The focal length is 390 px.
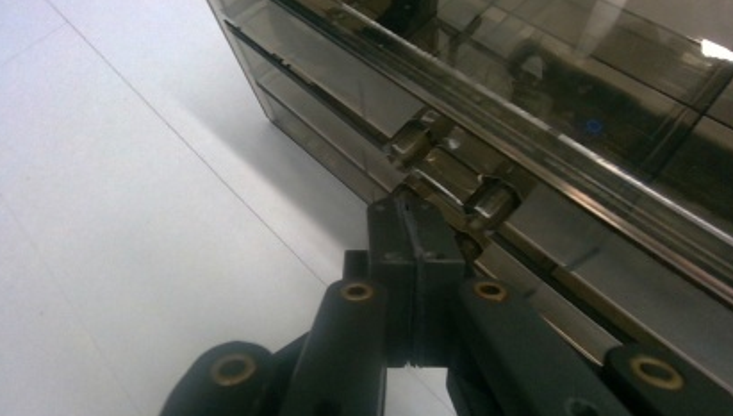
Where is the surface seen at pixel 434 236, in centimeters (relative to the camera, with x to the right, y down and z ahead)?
(1.5, 0.6, 8.6)

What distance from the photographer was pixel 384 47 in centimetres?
9.6

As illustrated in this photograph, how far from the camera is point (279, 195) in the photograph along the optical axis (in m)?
0.197

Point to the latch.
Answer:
[452, 175]

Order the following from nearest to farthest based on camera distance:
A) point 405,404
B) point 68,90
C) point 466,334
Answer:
1. point 466,334
2. point 405,404
3. point 68,90

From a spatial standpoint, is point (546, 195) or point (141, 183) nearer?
point (546, 195)

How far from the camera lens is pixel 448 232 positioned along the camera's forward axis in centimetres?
8.8

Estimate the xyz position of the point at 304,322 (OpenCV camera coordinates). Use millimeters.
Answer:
(-28, 50, 171)

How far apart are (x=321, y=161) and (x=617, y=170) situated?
0.460ft

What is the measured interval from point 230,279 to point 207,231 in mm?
29

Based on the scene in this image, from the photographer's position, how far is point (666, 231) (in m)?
0.072

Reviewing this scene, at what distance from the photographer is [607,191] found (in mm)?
76

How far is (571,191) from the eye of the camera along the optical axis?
0.254 feet

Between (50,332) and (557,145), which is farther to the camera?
(50,332)

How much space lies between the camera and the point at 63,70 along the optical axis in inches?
9.70

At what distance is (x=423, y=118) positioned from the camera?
0.098m

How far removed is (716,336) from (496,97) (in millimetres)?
66

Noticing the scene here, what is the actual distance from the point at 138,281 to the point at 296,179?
91 mm
